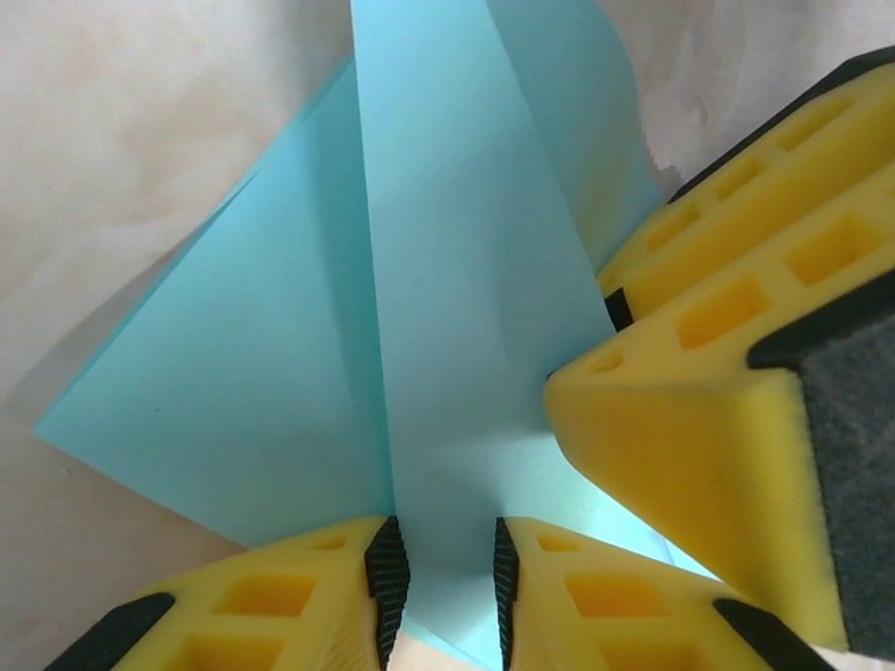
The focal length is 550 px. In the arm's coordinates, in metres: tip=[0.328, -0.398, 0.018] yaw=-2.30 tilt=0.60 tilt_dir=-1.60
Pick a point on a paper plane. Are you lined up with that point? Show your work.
Paper plane: at (463, 350)
Going straight down, the gripper lands at: (443, 540)
Gap right in the image ≈ 0.002 m
Gap up in the image ≈ 0.032 m
Image right, in the arm's axes = (cos(yaw), sin(yaw)) = (cos(-2.30), sin(-2.30)) = (-0.666, -0.746)
Image up, in the arm's axes = (-sin(yaw), cos(yaw)) = (0.746, -0.666)
Move = gap right * image right + gap up * image up = 0.002 * (-0.666, -0.746) + 0.032 * (0.746, -0.666) = (0.023, -0.023) m
Target = tip + move = (0.328, -0.398) + (0.023, -0.023) = (0.351, -0.421) m
Length of the move = sqrt(0.023^2 + (-0.023)^2) = 0.033 m
Lined up (within 0.02 m)? 0.033 >= 0.02, so no
